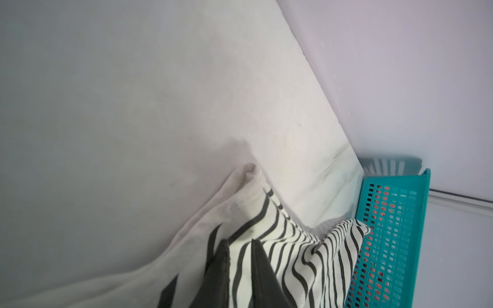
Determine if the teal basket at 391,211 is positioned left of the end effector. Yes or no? No.
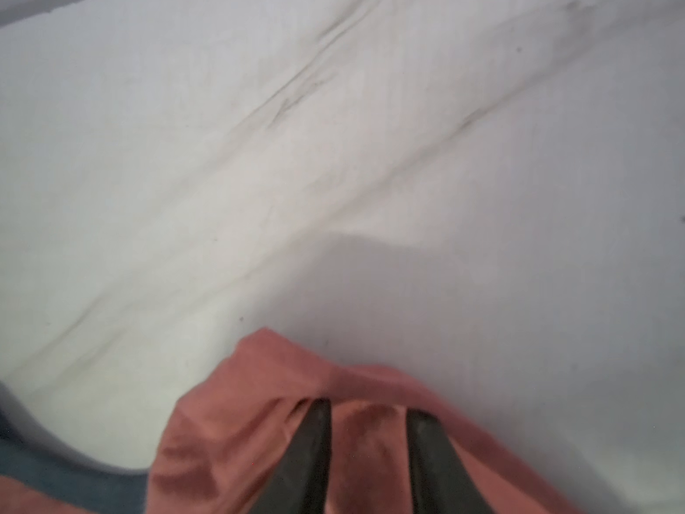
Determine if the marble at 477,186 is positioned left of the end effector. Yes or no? No.
